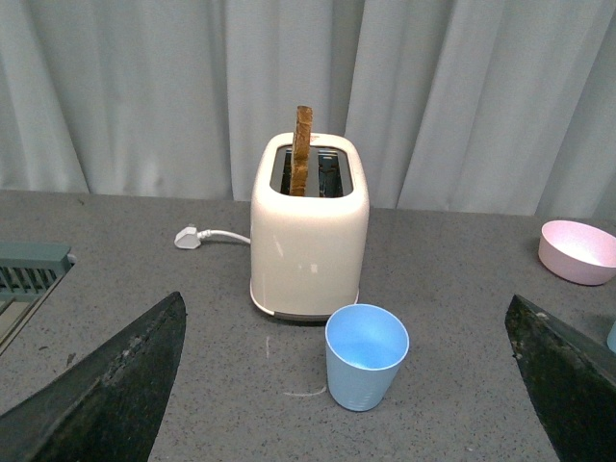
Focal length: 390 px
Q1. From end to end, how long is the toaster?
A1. 9.6 in

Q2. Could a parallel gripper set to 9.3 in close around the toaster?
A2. yes

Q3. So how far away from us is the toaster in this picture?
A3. 15.4 in

